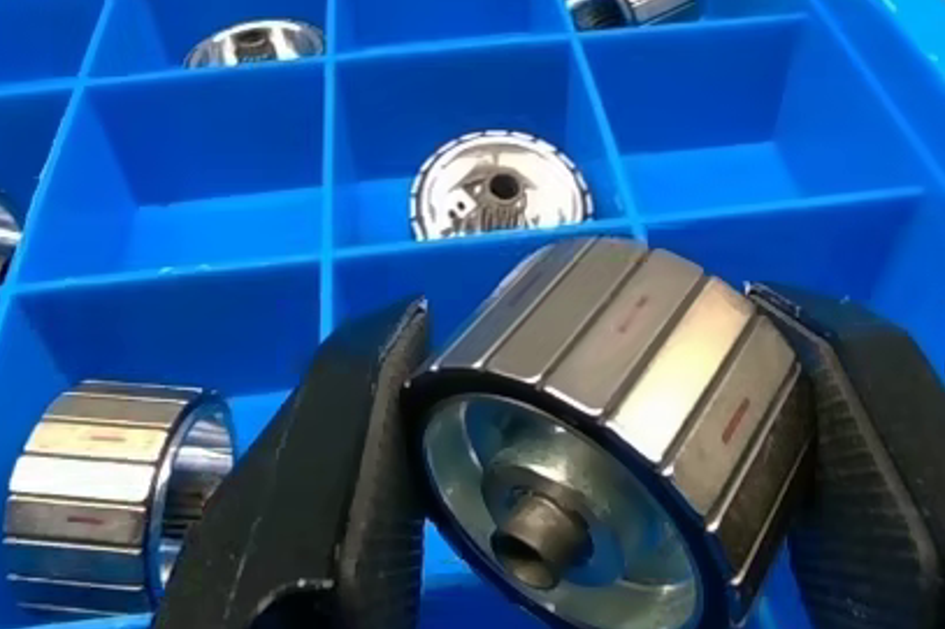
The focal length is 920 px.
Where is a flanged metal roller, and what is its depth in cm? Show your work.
Position in the image: (609, 430)
Opposite edges: (478, 312), (765, 570)
Size in pixels = sqrt((765 - 478)**2 + (570 - 312)**2) = 386 px
Actual size ~ 3.2 cm
Distance = focal length * actual size / size in pixels = 920 * 3.2 / 386 = 7.6 cm
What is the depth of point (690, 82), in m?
0.195
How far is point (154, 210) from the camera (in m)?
0.200
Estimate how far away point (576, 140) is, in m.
0.188
